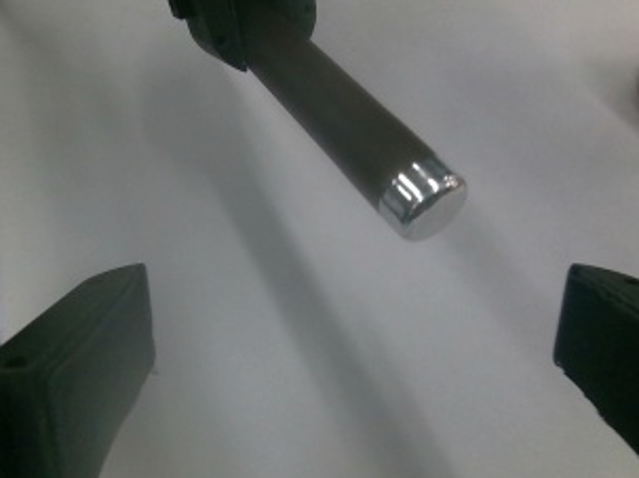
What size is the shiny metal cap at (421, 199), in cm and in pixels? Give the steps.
Physical size ≈ 1.7 cm
Endpoints: (394, 227), (451, 170)
Size in the image = √((451 − 394)² + (227 − 170)²) = 81 px
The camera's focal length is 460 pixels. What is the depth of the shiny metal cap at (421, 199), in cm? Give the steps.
Depth = focal length × physical size ÷ size in the image = 460 × 1.7 ÷ 81 = 9.7 cm
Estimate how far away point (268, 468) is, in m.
0.16
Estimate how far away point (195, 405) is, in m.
0.17
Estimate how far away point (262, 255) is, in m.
0.20
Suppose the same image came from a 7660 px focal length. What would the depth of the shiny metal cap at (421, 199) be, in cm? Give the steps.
Depth = focal length × physical size ÷ size in the image = 7660 × 1.7 ÷ 81 = 160.8 cm
